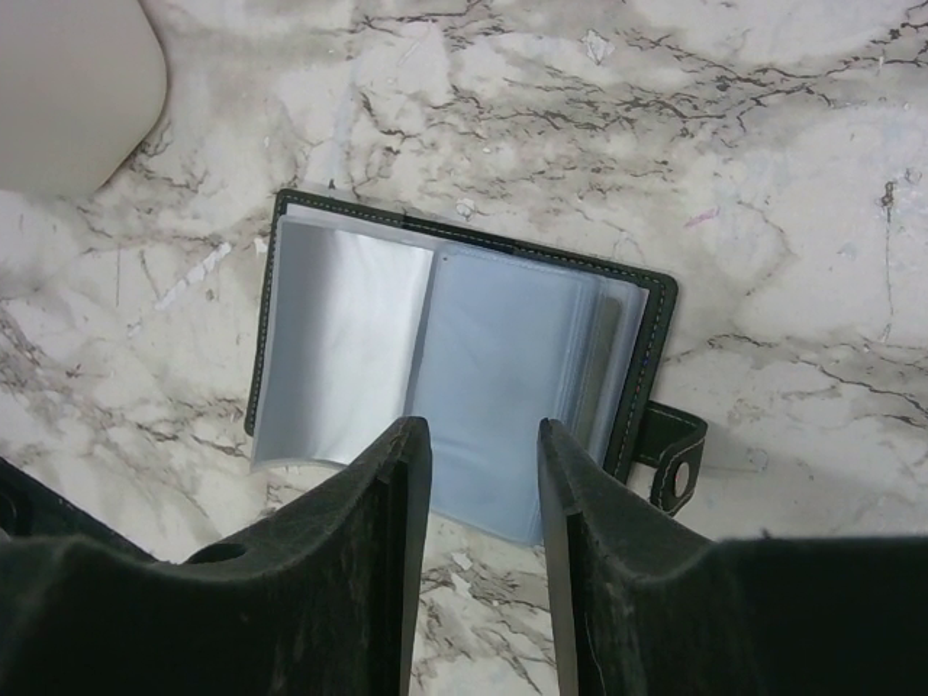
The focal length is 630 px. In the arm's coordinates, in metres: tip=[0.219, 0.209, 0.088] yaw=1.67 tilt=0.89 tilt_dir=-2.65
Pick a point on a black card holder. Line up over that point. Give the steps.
Black card holder: at (656, 427)
Going straight down, the gripper lands at: (565, 398)
Error right in the image: about 0.026 m
Error up in the image: about -0.010 m
Image right, in the arm's axes = (cos(yaw), sin(yaw)) = (cos(1.67), sin(1.67)) = (-0.099, 0.995)
Image up, in the arm's axes = (-sin(yaw), cos(yaw)) = (-0.995, -0.099)
Move = error right * image right + error up * image up = 0.026 * (-0.099, 0.995) + (-0.010) * (-0.995, -0.099) = (0.007, 0.027) m
New position = tip + move = (0.219, 0.209) + (0.007, 0.027) = (0.226, 0.236) m
Length of the move = sqrt(0.007^2 + 0.027^2) = 0.028 m
Lined up to begin with (within 0.02 m)? 0.028 >= 0.02, so no
